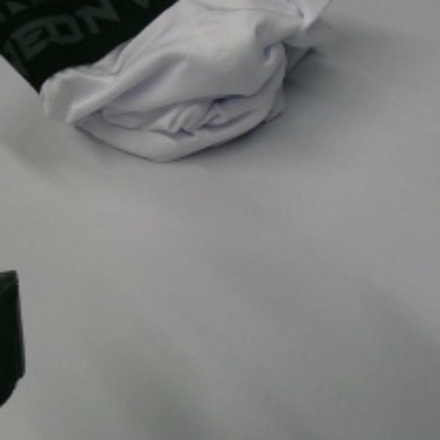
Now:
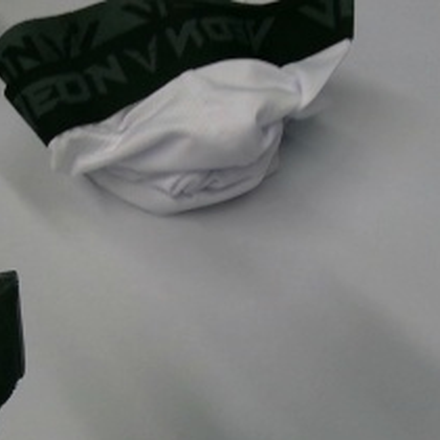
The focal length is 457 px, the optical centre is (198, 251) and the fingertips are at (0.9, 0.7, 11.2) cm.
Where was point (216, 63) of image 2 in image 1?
out of view
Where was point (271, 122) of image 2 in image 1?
[272, 42]
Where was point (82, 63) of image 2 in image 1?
[72, 5]
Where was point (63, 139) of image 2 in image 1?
[55, 80]
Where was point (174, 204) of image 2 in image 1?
[176, 146]
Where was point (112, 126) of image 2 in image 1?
[106, 67]
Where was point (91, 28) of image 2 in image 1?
out of view
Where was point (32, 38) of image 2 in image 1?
out of view
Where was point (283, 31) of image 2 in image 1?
out of view
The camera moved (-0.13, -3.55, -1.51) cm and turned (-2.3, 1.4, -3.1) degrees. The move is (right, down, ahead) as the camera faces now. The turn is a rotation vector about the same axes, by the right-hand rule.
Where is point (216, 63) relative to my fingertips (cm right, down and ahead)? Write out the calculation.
Match in image 1: out of view, so can't triangulate
Depth by eye: about 20.9 cm
Right of the camera = (x - centre x) * depth / focal length = (216 - 198) * 20.9 / 457 = 0.8 cm
Down from the camera = (y - centre y) * depth / focal length = (63 - 251) * 20.9 / 457 = -8.6 cm
Offset = (right, down, depth) - fingertips = (0.8, -8.6, 20.9) - (0.9, 0.7, 11.2) = (-0.1, -9.3, 9.7) cm
If I closed now, would that point be between the fingertips? no
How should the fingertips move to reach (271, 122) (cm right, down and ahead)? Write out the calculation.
Match in image 1: (272, 42)
Lens distortion: small
Corrected for the turn = (272, 42) rotated by (2.3, -1.4, 3.1) degrees = (274, 24)
Shift in y = 24 - 122 = -98 px
Pixels from centre = 24 - 251 = -227 px
Depth = (focal length * move down - pixels from centre * move ahead) / shift = (457 * (-3.55) - (-227) * (-1.51)) / (-98) = (-1622.35 - 342.77) / (-98) = -1965.12 / (-98) = 20.1 cm
Right of the camera = (x - centre x) * depth / focal length = (271 - 198) * 20.1 / 457 = 3.2 cm
Down from the camera = (y - centre y) * depth / focal length = (122 - 251) * 20.1 / 457 = -5.7 cm
Offset = (right, down, depth) - fingertips = (3.2, -5.7, 20.1) - (0.9, 0.7, 11.2) = (2.3, -6.4, 8.9) cm
If I closed now, would that point be between the fingertips? no
